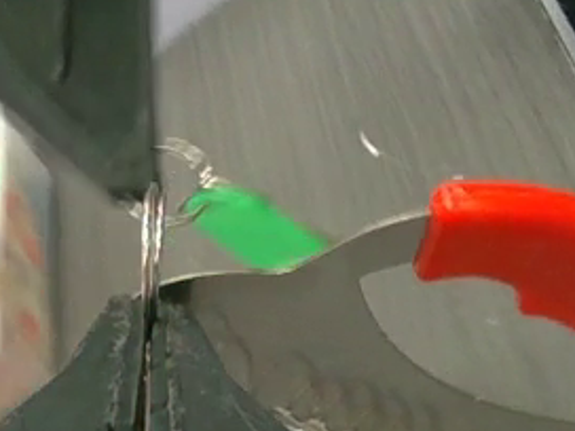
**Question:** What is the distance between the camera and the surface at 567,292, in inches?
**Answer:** Roughly 6.1 inches.

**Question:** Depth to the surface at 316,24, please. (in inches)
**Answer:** Roughly 32.1 inches.

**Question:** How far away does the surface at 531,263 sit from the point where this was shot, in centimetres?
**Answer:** Roughly 14.5 centimetres.

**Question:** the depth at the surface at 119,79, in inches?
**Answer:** Roughly 8.8 inches.

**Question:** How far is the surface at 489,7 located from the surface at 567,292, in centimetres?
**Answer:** Roughly 57.8 centimetres.

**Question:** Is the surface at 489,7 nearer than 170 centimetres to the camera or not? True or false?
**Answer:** True.

